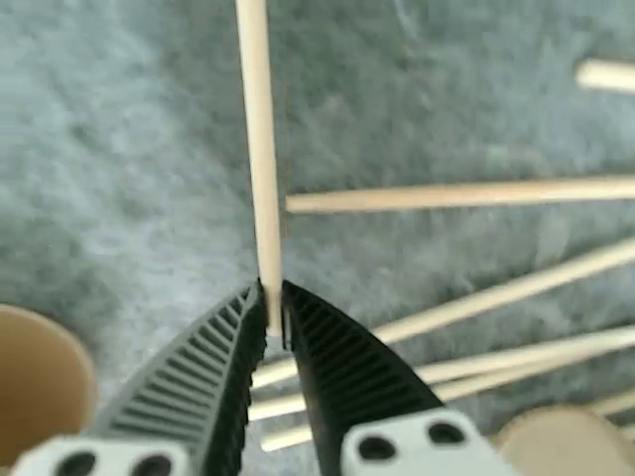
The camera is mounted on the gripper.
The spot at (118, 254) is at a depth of 14.2 centimetres.
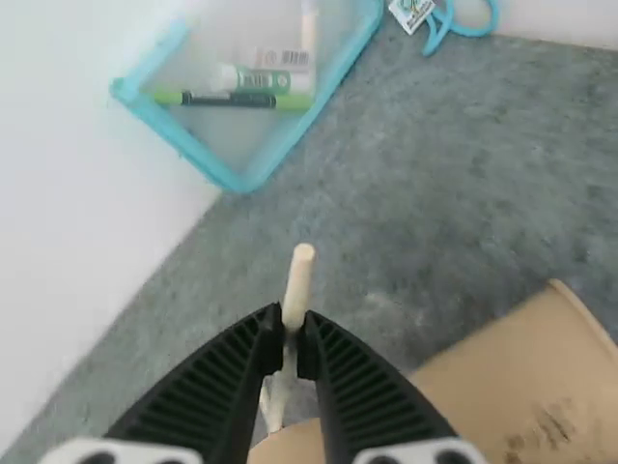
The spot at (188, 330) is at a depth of 30.7 centimetres.
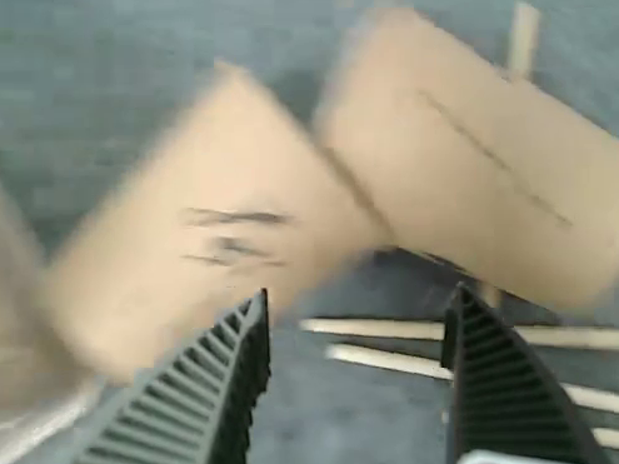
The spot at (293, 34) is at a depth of 22.8 centimetres.
